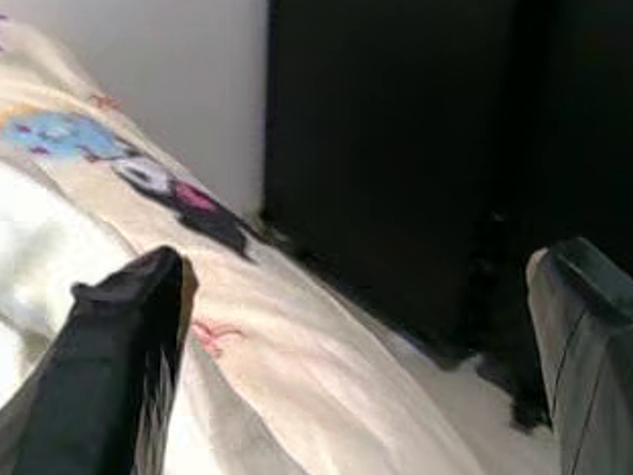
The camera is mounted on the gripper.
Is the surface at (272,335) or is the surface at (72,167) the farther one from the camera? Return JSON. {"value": "surface at (72,167)"}
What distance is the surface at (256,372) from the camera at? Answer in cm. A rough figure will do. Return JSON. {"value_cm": 49}
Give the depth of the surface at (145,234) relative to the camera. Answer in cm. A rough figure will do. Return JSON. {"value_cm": 59}
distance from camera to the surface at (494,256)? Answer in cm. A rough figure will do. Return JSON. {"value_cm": 109}
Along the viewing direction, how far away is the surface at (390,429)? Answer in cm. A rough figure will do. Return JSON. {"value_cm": 49}
